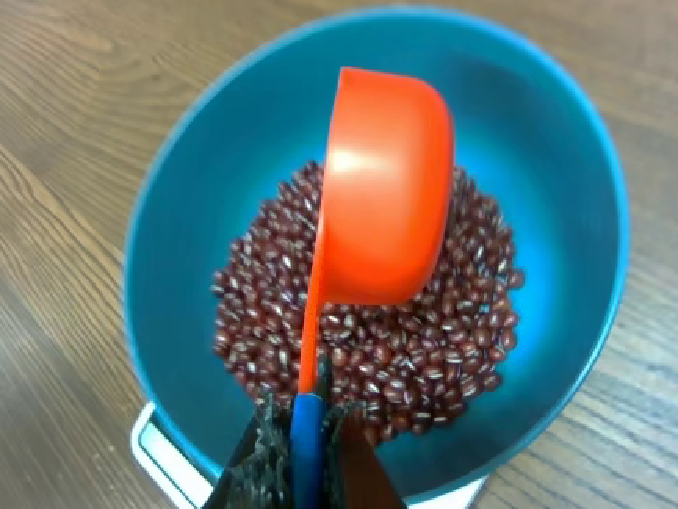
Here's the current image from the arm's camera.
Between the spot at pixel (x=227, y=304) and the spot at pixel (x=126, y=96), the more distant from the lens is the spot at pixel (x=126, y=96).
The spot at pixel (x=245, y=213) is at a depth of 23.9cm.
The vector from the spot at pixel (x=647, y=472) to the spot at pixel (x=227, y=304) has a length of 18.1cm.
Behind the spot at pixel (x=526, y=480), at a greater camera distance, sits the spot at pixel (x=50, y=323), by 11.7cm.
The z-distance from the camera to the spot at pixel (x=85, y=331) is 32.1cm.
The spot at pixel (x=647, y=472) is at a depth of 20.3cm.
